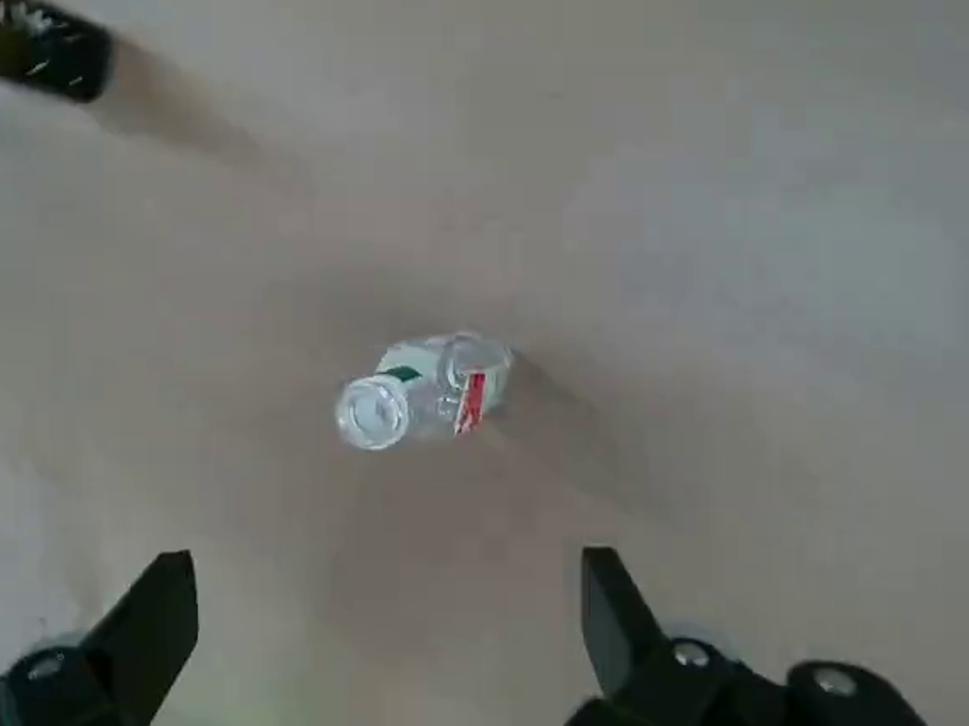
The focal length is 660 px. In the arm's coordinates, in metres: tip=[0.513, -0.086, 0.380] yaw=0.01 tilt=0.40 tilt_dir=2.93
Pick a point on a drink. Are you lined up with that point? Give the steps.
Drink: pixel (418, 395)
Spot straight below the gripper: (608, 377)
Offset right in the image ~ -0.092 m
Offset up in the image ~ 0.004 m
Image right, in the arm's axes = (cos(yaw), sin(yaw)) = (cos(0.01), sin(0.01)) = (1.000, 0.010)
Image up, in the arm's axes = (-sin(yaw), cos(yaw)) = (-0.010, 1.000)
Move = offset right * image right + offset up * image up = -0.092 * (1.000, 0.010) + 0.004 * (-0.010, 1.000) = (-0.092, 0.003) m
New position = tip + move = (0.513, -0.086) + (-0.092, 0.003) = (0.421, -0.083) m
Length of the move = sqrt((-0.092)**2 + 0.003**2) = 0.092 m
Lined up (within 0.02 m)? 0.092 >= 0.02, so no
